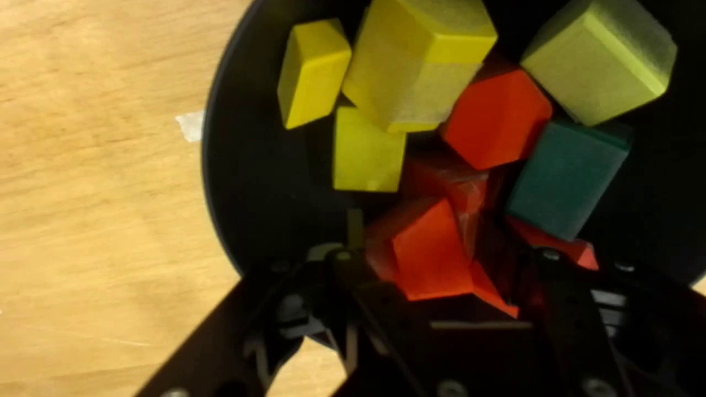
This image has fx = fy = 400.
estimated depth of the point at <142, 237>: 219 millimetres
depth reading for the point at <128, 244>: 222 millimetres
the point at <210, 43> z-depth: 164 millimetres
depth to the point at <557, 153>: 145 millimetres
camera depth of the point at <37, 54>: 167 millimetres
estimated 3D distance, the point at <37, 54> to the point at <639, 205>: 247 millimetres
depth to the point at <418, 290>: 157 millimetres
